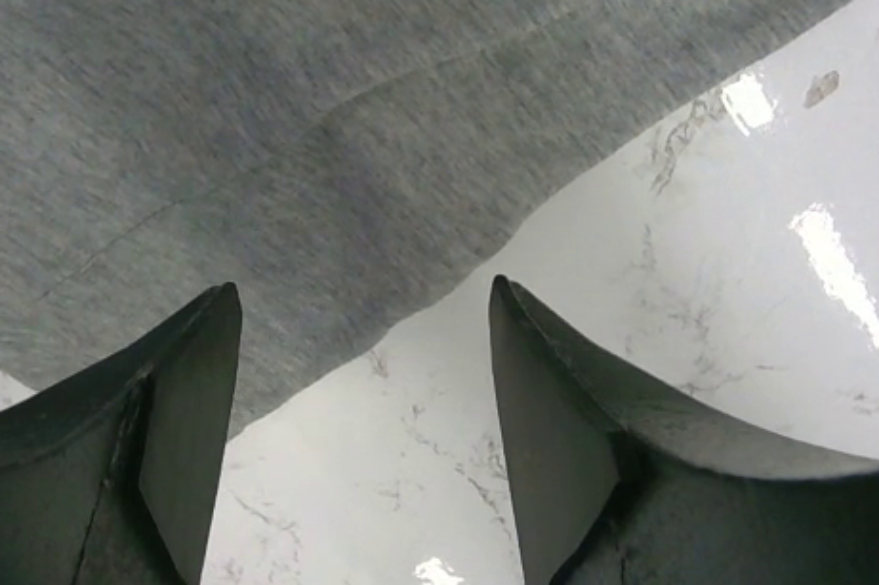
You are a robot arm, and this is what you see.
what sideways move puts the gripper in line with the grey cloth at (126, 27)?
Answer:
left 59 mm
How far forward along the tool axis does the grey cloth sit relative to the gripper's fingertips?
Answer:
about 73 mm
